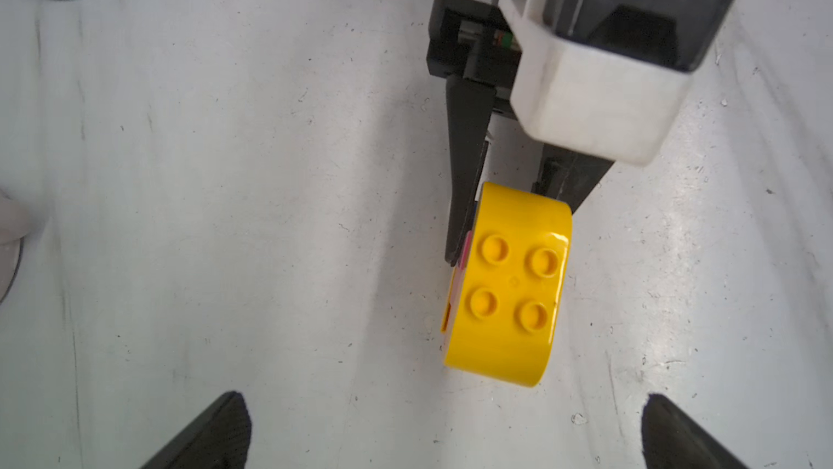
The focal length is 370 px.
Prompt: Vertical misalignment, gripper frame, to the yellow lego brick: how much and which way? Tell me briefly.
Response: Around 1.2 centimeters up, I think.

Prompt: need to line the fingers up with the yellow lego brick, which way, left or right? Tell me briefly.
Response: Looks like right.

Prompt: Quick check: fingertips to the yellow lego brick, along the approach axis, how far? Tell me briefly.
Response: 3.8 centimeters more.

